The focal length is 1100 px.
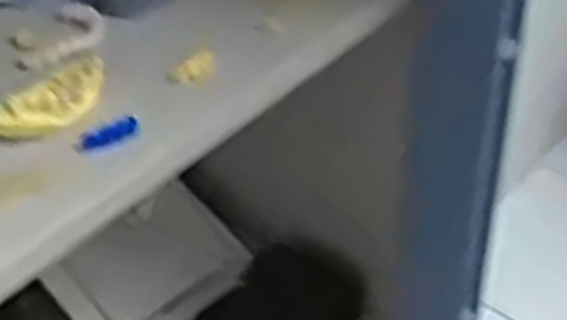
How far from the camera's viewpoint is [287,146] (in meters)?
0.966

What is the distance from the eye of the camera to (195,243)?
3.359ft

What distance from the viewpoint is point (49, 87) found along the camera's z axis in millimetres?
599

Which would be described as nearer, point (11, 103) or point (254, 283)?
point (11, 103)

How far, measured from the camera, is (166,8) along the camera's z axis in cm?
67.7

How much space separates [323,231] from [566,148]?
1.414 m

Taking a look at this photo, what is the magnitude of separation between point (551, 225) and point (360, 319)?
3.511 feet

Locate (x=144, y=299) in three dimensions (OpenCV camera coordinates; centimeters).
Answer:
(-12.1, 12.2, 99.2)

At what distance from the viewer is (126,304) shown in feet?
3.224

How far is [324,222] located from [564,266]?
1073 millimetres

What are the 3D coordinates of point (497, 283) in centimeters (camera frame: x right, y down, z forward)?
(39.2, 22.6, 200.6)

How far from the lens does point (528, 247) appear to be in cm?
196.4

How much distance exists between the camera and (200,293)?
0.993 meters

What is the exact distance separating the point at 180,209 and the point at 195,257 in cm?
4.6

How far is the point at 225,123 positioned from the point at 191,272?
385mm

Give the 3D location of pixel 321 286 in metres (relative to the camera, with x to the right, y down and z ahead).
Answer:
(0.033, 0.109, 0.956)

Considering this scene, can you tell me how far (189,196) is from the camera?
1.026 metres

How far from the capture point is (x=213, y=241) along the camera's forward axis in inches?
40.62

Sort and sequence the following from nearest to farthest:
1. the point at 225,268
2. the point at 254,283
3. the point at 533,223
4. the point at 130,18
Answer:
the point at 130,18, the point at 254,283, the point at 225,268, the point at 533,223

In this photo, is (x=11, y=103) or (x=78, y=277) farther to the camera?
(x=78, y=277)

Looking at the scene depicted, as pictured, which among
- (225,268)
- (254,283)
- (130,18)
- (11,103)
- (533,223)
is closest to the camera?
(11,103)

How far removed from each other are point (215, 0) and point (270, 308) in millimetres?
334

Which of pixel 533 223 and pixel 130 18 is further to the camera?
pixel 533 223
